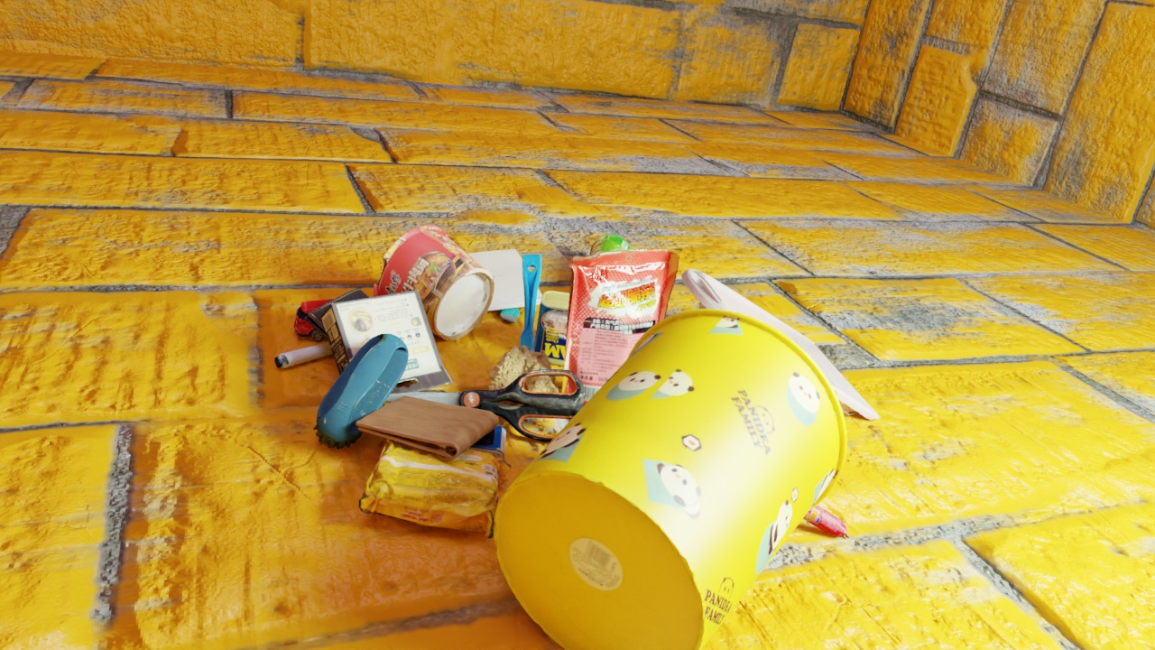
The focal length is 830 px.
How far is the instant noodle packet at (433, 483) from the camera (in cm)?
79.2
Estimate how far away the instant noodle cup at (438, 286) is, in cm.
111.6
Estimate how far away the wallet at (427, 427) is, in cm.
85.2
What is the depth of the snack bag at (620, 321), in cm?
95.5
